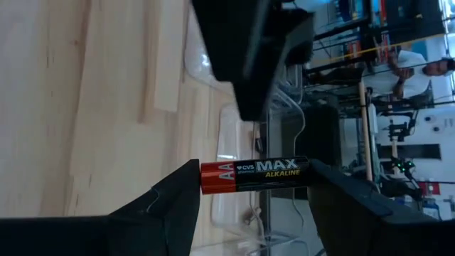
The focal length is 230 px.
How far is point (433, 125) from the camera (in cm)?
300.6
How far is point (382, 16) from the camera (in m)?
2.370
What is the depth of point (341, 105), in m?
2.768
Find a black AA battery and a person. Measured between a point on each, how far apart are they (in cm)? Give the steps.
Black AA battery: at (257, 174), depth ≈ 9.8 cm
Person: at (411, 64), depth ≈ 239.5 cm
Gap in the image plane ≈ 202.6 cm
Depth gap = 239.5 - 9.8 = 229.7 cm
Straight-line distance = sqrt(gap in the image plane^2 + depth gap^2) = sqrt(202.6^2 + 229.7^2) = 306.3 cm
